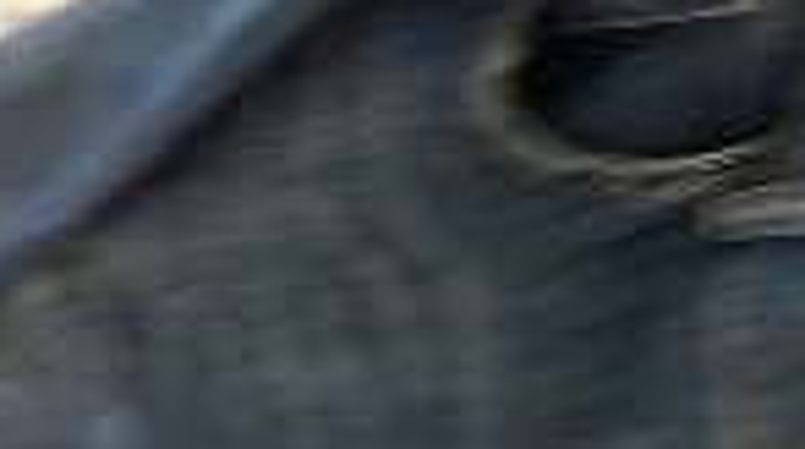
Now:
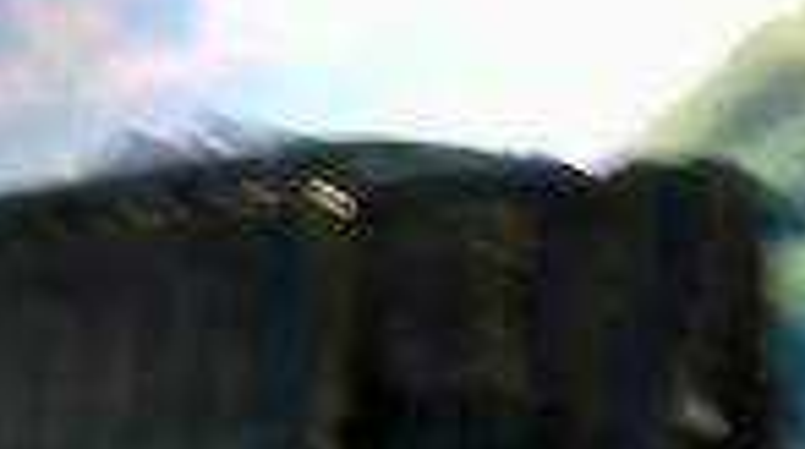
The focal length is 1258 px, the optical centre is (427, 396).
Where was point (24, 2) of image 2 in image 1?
out of view
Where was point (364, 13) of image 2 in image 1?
out of view
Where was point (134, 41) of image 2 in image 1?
out of view
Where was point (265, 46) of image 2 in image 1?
out of view
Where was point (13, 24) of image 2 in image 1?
out of view
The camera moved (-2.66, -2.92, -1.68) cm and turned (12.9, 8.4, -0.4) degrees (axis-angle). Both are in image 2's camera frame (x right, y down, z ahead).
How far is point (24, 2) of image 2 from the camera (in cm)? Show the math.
Same point in image 1: out of view, so can't triangulate
Estimated depth ≈ 42.3 cm
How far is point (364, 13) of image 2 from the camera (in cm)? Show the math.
Same point in image 1: out of view, so can't triangulate
Estimated depth ≈ 37.8 cm
